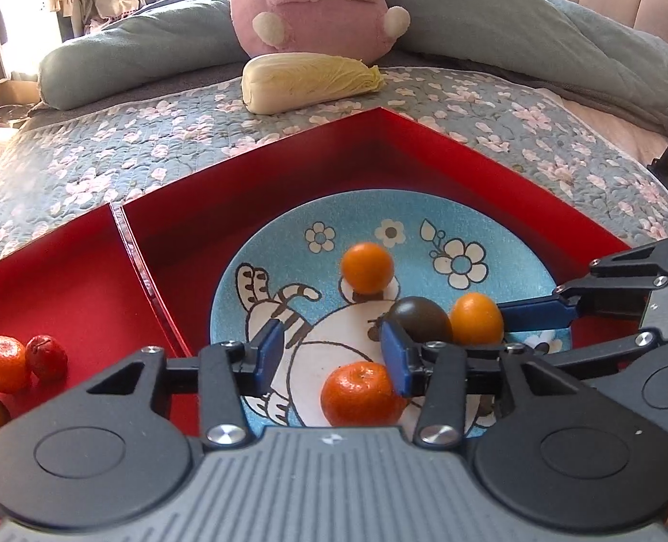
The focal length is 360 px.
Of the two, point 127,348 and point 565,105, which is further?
point 565,105

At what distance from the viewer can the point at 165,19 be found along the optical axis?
0.526 metres

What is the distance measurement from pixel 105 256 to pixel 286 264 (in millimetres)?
159

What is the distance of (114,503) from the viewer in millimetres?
40

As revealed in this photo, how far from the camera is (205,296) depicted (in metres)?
0.229

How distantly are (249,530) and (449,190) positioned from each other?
0.922 ft

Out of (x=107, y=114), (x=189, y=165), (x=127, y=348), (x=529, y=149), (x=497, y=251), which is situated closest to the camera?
(x=127, y=348)

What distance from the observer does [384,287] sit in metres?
0.225

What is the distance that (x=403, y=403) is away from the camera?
0.161 m

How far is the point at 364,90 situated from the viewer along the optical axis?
18.37 inches

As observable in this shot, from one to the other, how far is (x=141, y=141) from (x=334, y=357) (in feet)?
1.285

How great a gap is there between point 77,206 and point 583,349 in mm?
429

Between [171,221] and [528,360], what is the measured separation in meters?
0.226

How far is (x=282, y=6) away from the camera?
478 mm

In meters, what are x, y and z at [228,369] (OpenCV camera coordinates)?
(-0.028, 0.026, 0.090)

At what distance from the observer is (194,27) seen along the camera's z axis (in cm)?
54.8

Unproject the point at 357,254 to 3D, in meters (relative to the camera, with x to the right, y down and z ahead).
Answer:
(0.014, -0.010, 0.215)

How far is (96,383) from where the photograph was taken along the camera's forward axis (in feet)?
0.234

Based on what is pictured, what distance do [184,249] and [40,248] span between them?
5.57 inches

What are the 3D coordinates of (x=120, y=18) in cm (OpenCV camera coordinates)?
(-123.7, -142.2, 140.0)

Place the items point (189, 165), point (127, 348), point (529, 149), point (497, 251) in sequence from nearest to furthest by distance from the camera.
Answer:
point (127, 348) → point (497, 251) → point (189, 165) → point (529, 149)

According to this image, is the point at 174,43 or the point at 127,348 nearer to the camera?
the point at 127,348
